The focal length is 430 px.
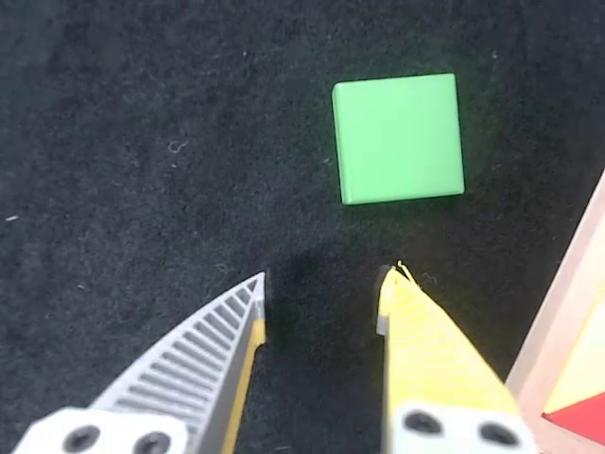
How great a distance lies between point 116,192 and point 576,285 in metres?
0.143

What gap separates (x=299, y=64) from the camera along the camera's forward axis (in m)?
0.132

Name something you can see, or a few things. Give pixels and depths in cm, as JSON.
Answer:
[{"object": "green square", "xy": [396, 136], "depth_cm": 12.4}]

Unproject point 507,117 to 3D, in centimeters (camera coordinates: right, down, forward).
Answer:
(6.7, -3.2, 13.5)

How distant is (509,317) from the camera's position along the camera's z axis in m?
0.138

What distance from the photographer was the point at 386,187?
0.124m

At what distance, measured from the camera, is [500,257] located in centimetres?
13.7

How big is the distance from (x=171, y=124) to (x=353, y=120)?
55 millimetres

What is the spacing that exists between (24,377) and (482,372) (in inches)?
5.17

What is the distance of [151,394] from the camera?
82mm

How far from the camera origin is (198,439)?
0.238 feet

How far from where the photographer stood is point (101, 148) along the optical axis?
5.15 inches

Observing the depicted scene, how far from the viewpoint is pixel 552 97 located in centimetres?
13.5

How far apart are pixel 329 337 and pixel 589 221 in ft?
0.293

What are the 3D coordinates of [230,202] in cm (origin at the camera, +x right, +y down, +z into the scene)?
(-1.9, -0.6, 13.3)
